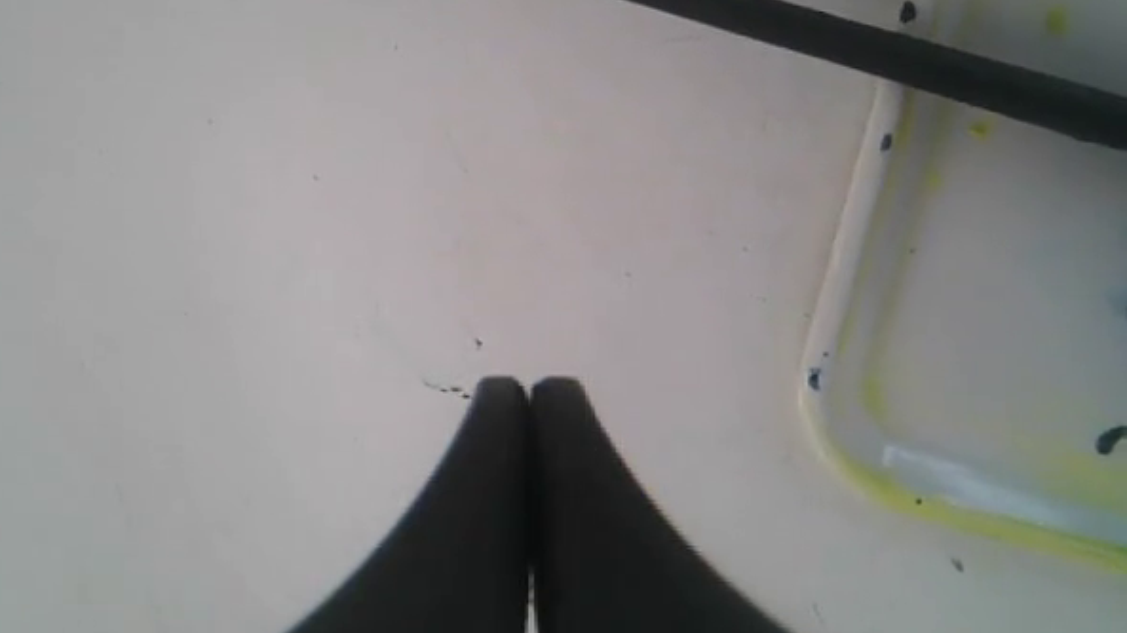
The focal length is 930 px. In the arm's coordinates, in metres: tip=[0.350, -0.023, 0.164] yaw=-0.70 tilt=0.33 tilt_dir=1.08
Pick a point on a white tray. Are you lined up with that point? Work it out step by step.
White tray: at (964, 371)
Spot straight below the gripper: (558, 291)
Error right in the picture ≈ 0.111 m
Error up in the picture ≈ -0.020 m
Picture right, in the arm's axes = (cos(yaw), sin(yaw)) = (cos(-0.70), sin(-0.70)) = (0.765, -0.644)
Picture up, in the arm's axes = (-sin(yaw), cos(yaw)) = (0.644, 0.765)
Move = error right · picture right + error up · picture up = 0.111 · (0.765, -0.644) + (-0.020) · (0.644, 0.765) = (0.072, -0.087) m
Goal = tip + move = (0.350, -0.023) + (0.072, -0.087) = (0.422, -0.110) m
Distance to move = √(0.072² + (-0.087)²) = 0.113 m
Lined up (within 0.02 m)? 0.113 ≥ 0.02, so no
